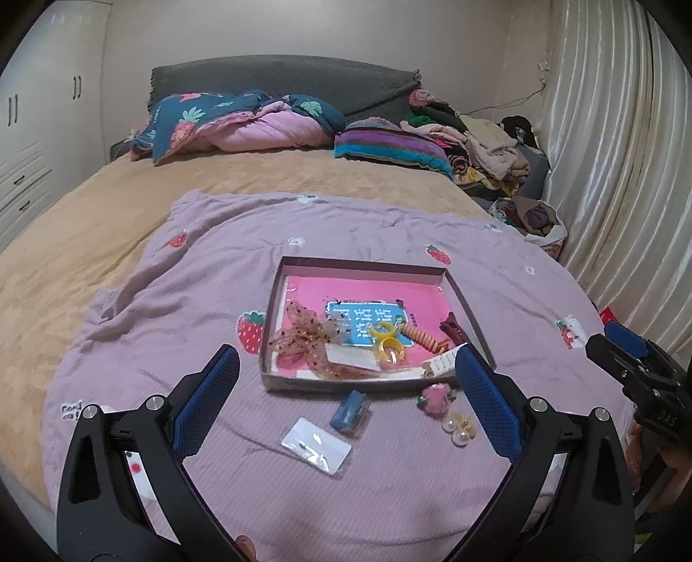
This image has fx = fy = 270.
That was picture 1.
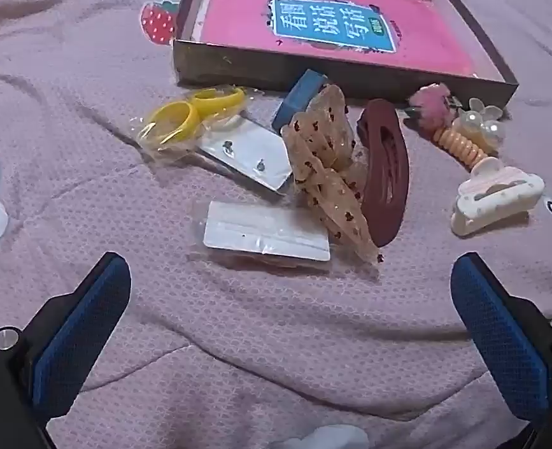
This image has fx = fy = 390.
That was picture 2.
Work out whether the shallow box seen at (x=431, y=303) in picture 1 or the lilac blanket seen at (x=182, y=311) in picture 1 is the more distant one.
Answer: The shallow box.
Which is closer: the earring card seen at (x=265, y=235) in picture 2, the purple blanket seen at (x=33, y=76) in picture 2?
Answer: The earring card.
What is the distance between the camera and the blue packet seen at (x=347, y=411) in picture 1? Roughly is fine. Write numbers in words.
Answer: Twenty-five centimetres.
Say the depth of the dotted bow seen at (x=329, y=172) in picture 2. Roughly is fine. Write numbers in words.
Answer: Twenty-one centimetres.
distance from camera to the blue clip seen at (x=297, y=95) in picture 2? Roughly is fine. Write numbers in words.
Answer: Twenty-five centimetres.
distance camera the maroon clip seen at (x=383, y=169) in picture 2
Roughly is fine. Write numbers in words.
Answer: Twenty-five centimetres.
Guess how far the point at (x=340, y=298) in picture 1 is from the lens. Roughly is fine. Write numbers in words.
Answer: Forty-three centimetres.
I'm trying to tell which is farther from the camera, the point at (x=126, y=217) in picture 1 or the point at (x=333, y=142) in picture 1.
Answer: The point at (x=333, y=142) in picture 1.
